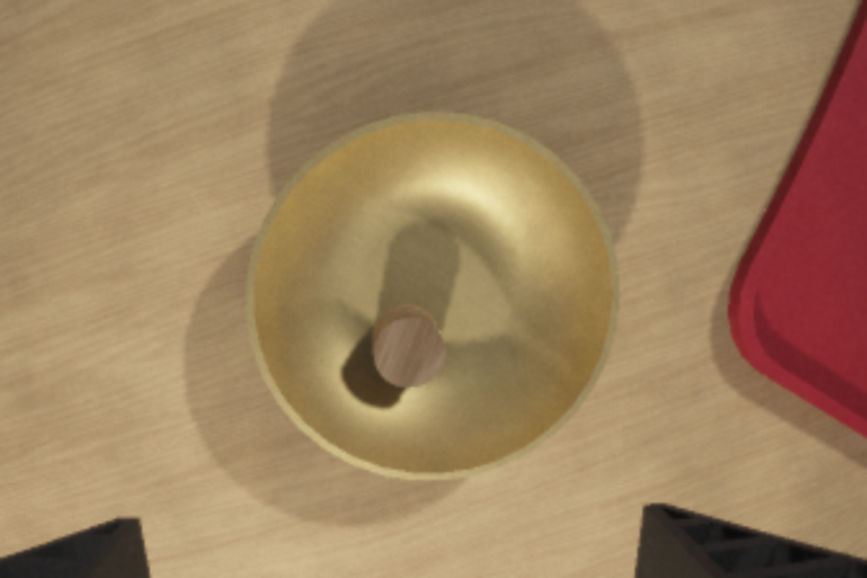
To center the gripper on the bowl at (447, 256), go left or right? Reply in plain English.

Confirmed: right.

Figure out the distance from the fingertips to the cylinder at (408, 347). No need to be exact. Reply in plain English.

16cm from the fingertips.

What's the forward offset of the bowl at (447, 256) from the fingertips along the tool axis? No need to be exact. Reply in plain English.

Still 18cm.

